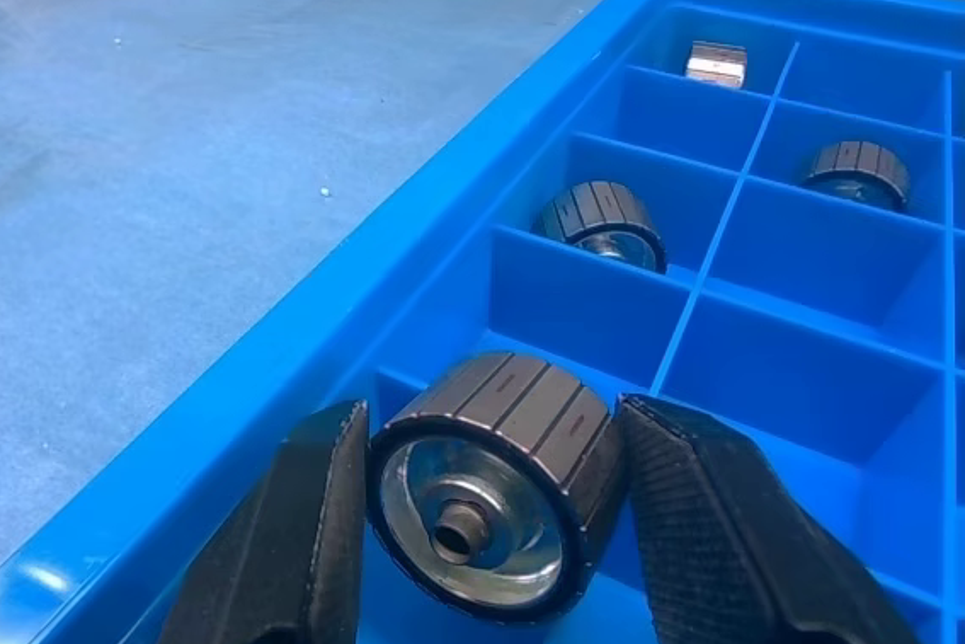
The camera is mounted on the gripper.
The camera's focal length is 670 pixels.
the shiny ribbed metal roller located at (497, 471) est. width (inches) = 1.4
